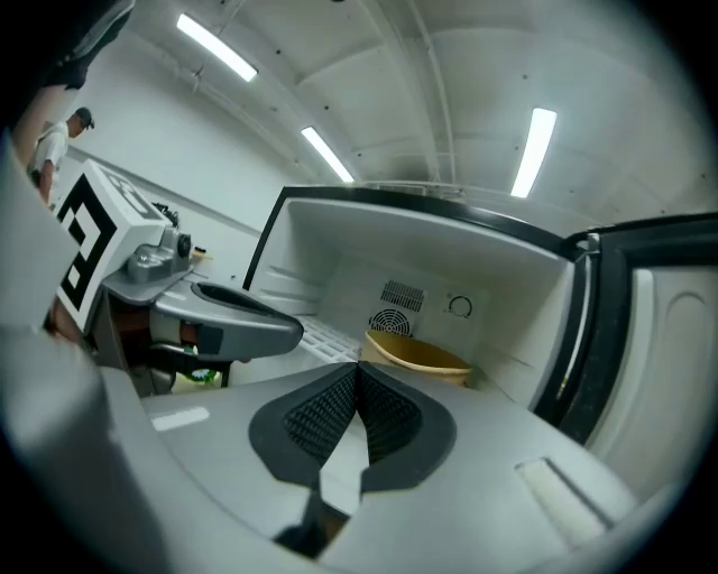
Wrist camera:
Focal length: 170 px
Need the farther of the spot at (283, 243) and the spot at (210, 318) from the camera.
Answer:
the spot at (283, 243)
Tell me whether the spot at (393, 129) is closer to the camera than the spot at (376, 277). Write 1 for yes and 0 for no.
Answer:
0
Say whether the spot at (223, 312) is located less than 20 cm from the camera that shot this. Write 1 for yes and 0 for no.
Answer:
1
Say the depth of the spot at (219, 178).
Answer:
approx. 206.5 cm
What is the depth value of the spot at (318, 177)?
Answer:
approx. 339.2 cm
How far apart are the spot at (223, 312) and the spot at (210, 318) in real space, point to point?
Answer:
approx. 1.3 cm
